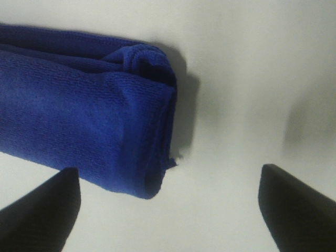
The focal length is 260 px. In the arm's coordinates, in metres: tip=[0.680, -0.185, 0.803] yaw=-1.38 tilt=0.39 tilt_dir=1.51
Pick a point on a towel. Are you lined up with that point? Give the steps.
Towel: at (79, 121)
Spot straight below the gripper: (197, 145)
Gap right in the image ≈ -0.062 m
Gap up in the image ≈ 0.019 m
Image right, in the arm's axes = (cos(yaw), sin(yaw)) = (cos(-1.38), sin(-1.38)) = (0.190, -0.982)
Image up, in the arm's axes = (-sin(yaw), cos(yaw)) = (0.982, 0.190)
Move = gap right × image right + gap up × image up = -0.062 × (0.190, -0.982) + 0.019 × (0.982, 0.190) = (0.007, 0.064) m
Goal = tip + move = (0.680, -0.185) + (0.007, 0.064) = (0.687, -0.121) m
Distance to move = √(0.007² + 0.064²) = 0.064 m
Lined up (within 0.02 m)? 0.064 ≥ 0.02, so no
